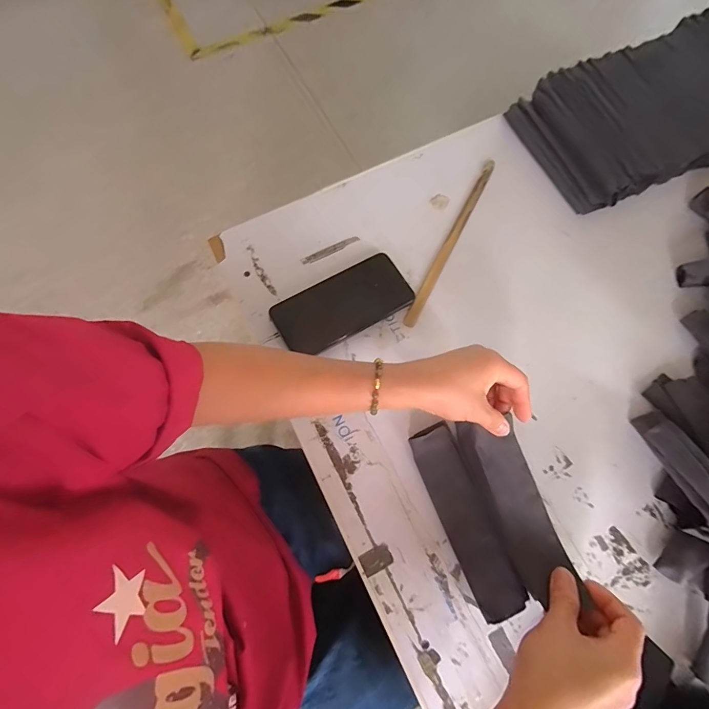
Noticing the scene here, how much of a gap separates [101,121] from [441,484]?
5.785ft

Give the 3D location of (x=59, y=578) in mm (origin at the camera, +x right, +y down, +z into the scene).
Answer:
(-141, 107, 190)

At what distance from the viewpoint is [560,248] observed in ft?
1.641

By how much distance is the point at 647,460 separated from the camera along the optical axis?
0.437m

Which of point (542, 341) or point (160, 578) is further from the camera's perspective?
point (542, 341)

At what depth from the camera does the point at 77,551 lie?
0.664ft

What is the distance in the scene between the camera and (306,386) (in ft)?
1.169

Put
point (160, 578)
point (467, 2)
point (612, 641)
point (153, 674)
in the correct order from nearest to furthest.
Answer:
point (153, 674), point (160, 578), point (612, 641), point (467, 2)

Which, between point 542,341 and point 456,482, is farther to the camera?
point 542,341

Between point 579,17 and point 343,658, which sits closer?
point 343,658

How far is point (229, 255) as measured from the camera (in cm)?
51.0

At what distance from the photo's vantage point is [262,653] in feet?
1.082

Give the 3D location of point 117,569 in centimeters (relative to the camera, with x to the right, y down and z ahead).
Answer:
(-12.9, 11.7, 21.6)

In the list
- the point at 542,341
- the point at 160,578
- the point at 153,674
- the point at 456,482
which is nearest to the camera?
the point at 153,674

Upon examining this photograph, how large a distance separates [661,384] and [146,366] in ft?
1.741

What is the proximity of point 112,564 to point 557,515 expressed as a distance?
1.332ft

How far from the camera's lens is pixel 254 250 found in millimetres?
509

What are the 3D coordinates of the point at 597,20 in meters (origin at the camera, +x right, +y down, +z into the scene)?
(1.256, -1.731, 2.052)

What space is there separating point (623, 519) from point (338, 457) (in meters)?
0.308

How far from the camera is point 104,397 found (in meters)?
0.247

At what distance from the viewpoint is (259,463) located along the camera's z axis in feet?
1.646

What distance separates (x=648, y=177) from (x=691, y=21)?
274 mm

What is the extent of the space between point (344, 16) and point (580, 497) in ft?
6.880
